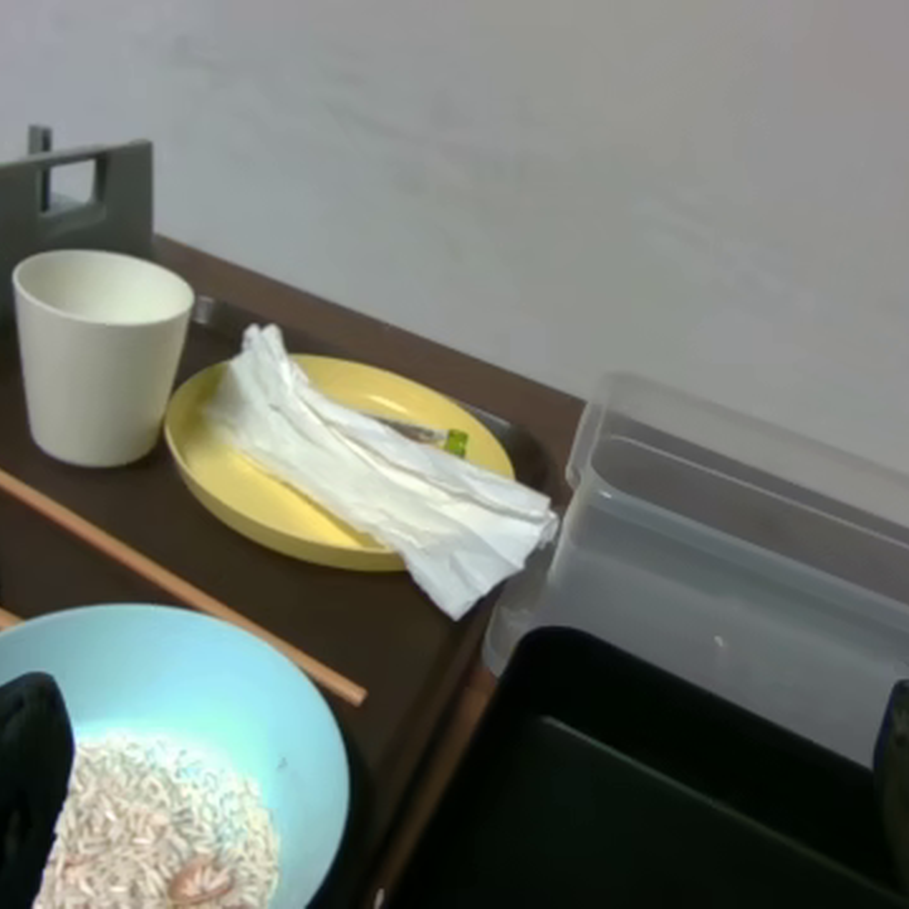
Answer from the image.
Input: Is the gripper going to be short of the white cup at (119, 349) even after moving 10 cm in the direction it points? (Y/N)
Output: Y
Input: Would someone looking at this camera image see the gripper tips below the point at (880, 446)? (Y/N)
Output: Y
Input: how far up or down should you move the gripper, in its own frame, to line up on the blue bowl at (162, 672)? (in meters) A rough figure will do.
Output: 0.11 m down
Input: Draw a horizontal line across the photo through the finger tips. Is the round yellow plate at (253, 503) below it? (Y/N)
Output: N
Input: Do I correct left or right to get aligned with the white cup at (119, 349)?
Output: left
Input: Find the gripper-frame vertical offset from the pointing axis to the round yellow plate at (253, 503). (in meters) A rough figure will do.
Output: 0.12 m down
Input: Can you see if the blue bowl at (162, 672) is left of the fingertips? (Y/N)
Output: Y
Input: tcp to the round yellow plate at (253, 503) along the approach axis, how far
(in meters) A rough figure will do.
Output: around 0.28 m
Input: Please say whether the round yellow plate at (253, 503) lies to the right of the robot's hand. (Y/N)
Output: N
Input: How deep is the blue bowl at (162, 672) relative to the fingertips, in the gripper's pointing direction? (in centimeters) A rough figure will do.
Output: around 14 cm
